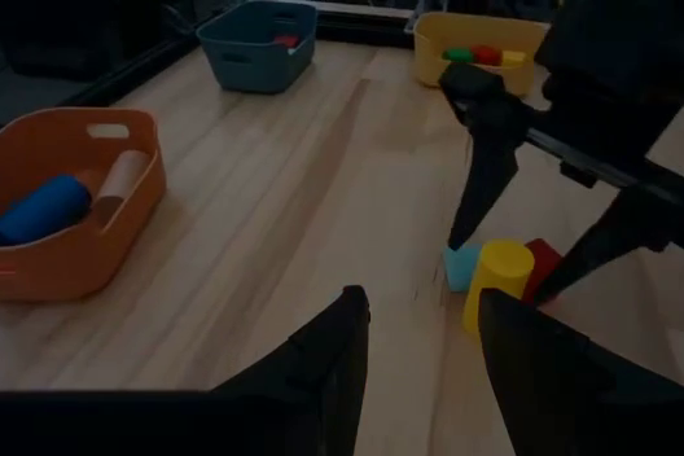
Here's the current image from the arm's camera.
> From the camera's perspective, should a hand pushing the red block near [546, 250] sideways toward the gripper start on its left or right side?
Right.
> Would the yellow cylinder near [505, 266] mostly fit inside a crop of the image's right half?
Yes.
